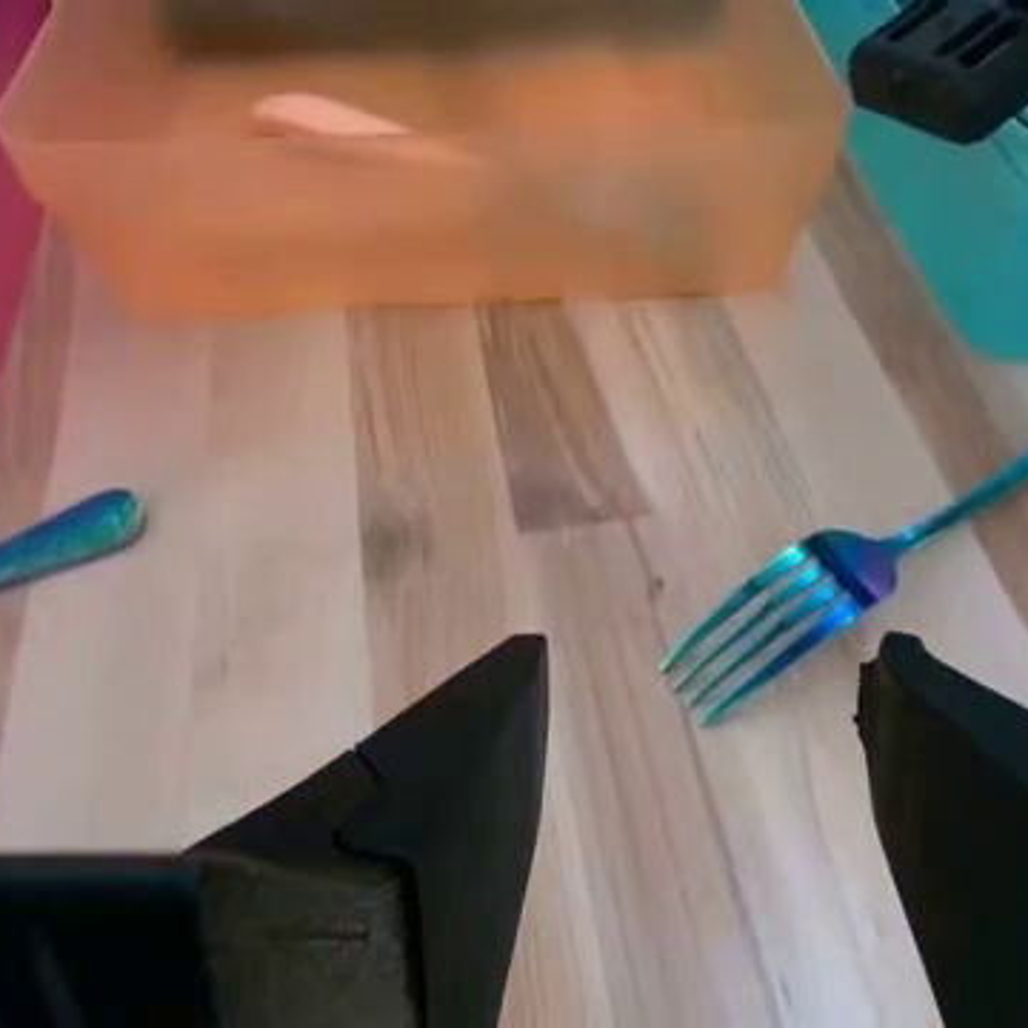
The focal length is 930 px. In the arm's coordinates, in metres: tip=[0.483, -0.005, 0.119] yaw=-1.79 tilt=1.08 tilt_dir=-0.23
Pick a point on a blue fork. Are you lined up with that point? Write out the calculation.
Blue fork: at (855, 561)
Where the gripper would land if lowered straight down: (655, 963)
Error right in the picture: about 0.053 m
Error up in the picture: about 0.092 m
Picture right, in the arm's axes = (cos(yaw), sin(yaw)) = (cos(-1.79), sin(-1.79)) = (-0.217, -0.976)
Picture up, in the arm's axes = (-sin(yaw), cos(yaw)) = (0.976, -0.217)
Move = error right * picture right + error up * picture up = 0.053 * (-0.217, -0.976) + 0.092 * (0.976, -0.217) = (0.078, -0.072) m
Target = tip + move = (0.483, -0.005) + (0.078, -0.072) = (0.561, -0.077) m
Distance to move = sqrt(0.078^2 + (-0.072)^2) = 0.106 m
Lined up (within 0.02 m)? 0.106 >= 0.02, so no
